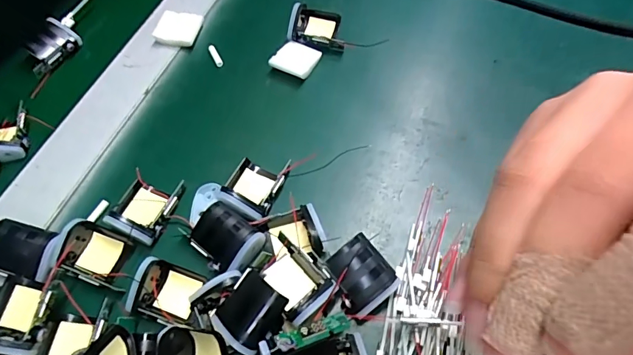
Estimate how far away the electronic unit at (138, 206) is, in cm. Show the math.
Edge pixels: (183, 180), (146, 246)
Physical span ≈ 5.3 cm
Span in the image = √((183 − 146)² + (246 − 180)²) = 76 px
Focal length ≈ 430 px
Distance = focal length × physical span ÷ span in the image = 430 × 5.3 ÷ 76 = 30.0 cm
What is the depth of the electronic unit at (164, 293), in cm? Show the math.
Edge pixels: (130, 286), (190, 312)
Physical span ≈ 4.2 cm
Span in the image = √((190 − 130)² + (312 − 286)²) = 65 px
Distance = focal length × physical span ÷ span in the image = 430 × 4.2 ÷ 65 = 27.8 cm
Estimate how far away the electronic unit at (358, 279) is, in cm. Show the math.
Edge pixels: (336, 251), (382, 304)
Physical span ≈ 4.5 cm
Span in the image = √((382 − 336)² + (304 − 251)²) = 70 px
Distance = focal length × physical span ÷ span in the image = 430 × 4.5 ÷ 70 = 27.6 cm
